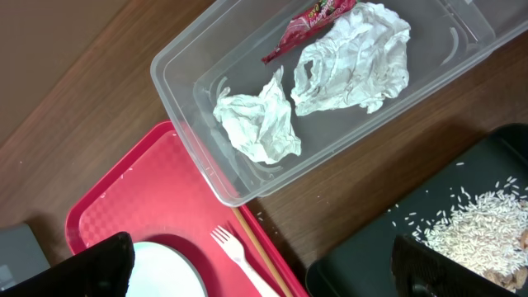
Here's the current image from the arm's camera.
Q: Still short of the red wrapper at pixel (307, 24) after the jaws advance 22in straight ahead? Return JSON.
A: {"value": false}
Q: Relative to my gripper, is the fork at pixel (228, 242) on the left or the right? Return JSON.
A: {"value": "left"}
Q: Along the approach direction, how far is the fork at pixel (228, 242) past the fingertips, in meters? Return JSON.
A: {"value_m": 0.204}
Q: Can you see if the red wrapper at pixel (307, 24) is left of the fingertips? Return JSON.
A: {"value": false}
